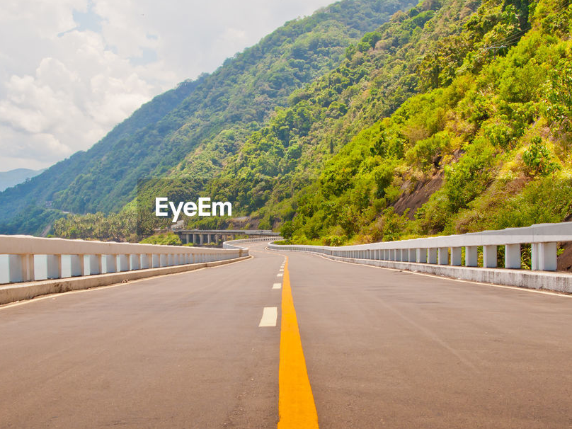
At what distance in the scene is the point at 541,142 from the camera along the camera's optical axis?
28.6 m

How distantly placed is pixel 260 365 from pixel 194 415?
1.48 meters

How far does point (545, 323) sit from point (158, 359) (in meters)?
4.43

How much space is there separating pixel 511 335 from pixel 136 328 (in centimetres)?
405

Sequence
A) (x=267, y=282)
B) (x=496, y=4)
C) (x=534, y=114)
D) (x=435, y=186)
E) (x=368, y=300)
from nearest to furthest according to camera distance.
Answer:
(x=368, y=300) → (x=267, y=282) → (x=534, y=114) → (x=435, y=186) → (x=496, y=4)

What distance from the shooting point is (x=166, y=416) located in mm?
3796

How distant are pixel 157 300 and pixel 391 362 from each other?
22.1ft

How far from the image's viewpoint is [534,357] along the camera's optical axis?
541 centimetres

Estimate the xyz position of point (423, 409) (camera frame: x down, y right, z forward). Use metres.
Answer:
(1.14, 0.81, 3.89)

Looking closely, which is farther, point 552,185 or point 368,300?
point 552,185

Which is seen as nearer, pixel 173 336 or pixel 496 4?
pixel 173 336

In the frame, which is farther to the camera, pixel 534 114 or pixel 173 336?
pixel 534 114

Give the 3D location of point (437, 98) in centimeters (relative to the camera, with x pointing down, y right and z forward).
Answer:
(-1131, 1466, 6401)

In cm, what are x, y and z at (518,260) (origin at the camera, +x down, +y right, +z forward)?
(100, 501, 1430)

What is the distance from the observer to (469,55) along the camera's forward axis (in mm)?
60422

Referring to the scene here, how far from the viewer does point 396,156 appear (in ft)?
232

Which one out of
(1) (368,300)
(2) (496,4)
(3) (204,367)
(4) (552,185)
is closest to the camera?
(3) (204,367)

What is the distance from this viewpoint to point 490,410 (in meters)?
3.86

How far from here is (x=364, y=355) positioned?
5.64 meters

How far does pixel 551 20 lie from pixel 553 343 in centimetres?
4304

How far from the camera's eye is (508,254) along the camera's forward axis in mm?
14350

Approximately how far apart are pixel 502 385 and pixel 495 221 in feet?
51.7

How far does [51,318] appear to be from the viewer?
864 centimetres
